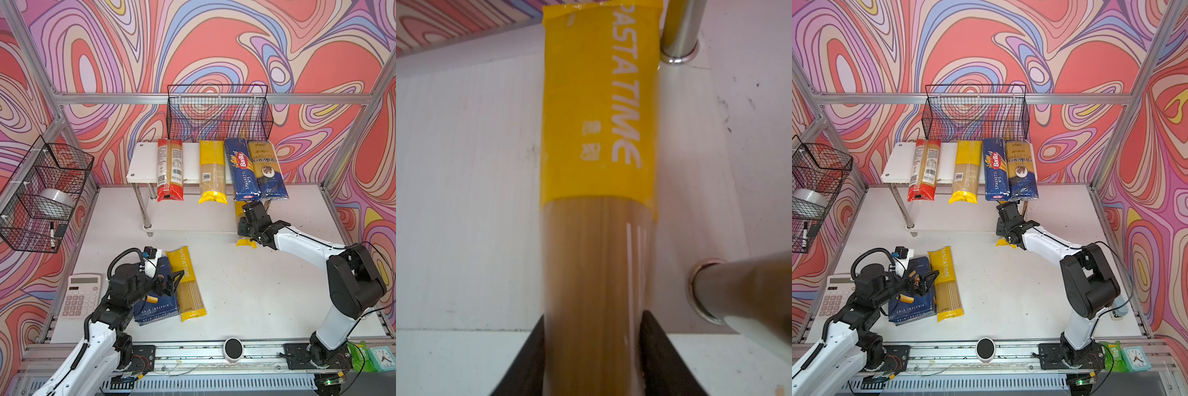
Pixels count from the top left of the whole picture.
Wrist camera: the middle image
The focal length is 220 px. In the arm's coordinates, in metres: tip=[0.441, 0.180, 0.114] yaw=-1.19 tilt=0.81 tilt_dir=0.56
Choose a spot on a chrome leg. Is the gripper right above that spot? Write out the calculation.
Chrome leg: pixel (679, 30)
Going straight down, the gripper lands at: (589, 323)
Gap right in the picture ≈ 0.058 m
Gap up in the picture ≈ 0.161 m
Picture right, in the arm's axes = (cos(yaw), sin(yaw)) = (cos(-1.19), sin(-1.19)) = (0.372, -0.928)
Picture up, in the arm's axes = (-sin(yaw), cos(yaw)) = (0.928, 0.372)
Move = gap right × picture right + gap up × picture up = 0.058 × (0.372, -0.928) + 0.161 × (0.928, 0.372) = (0.171, 0.006) m
Target = tip + move = (0.441, 0.180) + (0.171, 0.006) = (0.612, 0.186) m
Distance to move = √(0.171² + 0.006²) = 0.171 m
Lined up (within 0.02 m)? 0.171 ≥ 0.02, so no
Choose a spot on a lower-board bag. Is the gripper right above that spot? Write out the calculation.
Lower-board bag: pixel (597, 119)
Going straight down, the gripper lands at: (589, 323)
Gap right in the picture ≈ 0.005 m
Gap up in the picture ≈ 0.095 m
Picture right, in the arm's axes = (cos(yaw), sin(yaw)) = (cos(-1.19), sin(-1.19)) = (0.372, -0.928)
Picture up, in the arm's axes = (-sin(yaw), cos(yaw)) = (0.928, 0.372)
Move = gap right × picture right + gap up × picture up = 0.005 × (0.372, -0.928) + 0.095 × (0.928, 0.372) = (0.090, 0.031) m
Target = tip + move = (0.441, 0.180) + (0.090, 0.031) = (0.531, 0.211) m
Distance to move = √(0.090² + 0.031²) = 0.095 m
Lined up (within 0.02 m)? 0.095 ≥ 0.02, so no
